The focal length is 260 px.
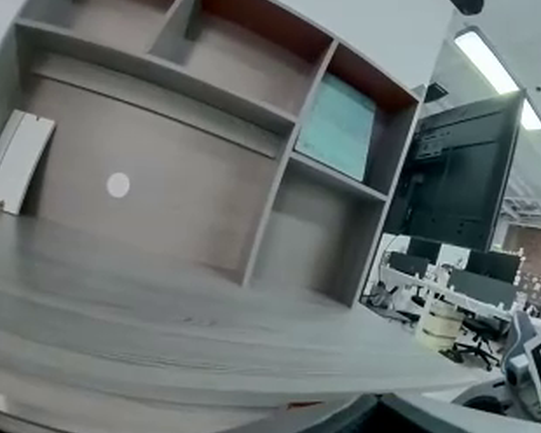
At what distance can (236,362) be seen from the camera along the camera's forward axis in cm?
23.8

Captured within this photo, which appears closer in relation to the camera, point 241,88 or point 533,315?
point 241,88

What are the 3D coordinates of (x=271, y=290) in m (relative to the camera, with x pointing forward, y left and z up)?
(0.550, 0.003, -0.153)

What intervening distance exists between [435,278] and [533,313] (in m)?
1.26

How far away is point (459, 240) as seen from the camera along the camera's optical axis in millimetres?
800

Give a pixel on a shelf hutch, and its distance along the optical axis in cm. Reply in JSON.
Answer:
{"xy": [215, 121], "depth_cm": 61.0}

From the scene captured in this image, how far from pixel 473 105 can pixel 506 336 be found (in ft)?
9.12

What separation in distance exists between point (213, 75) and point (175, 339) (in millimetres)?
568

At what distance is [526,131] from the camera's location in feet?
6.43

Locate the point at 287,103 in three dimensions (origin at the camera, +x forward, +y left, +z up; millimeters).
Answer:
(652, -29, 275)

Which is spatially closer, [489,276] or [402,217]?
[402,217]

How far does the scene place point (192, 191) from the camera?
621 millimetres

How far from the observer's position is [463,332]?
101.90 inches

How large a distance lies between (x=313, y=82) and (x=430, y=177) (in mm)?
838

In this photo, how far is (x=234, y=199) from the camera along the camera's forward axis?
0.64m

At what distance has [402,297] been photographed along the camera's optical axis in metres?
3.60

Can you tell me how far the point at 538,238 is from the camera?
3.10 metres

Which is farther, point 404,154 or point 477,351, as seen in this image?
point 477,351
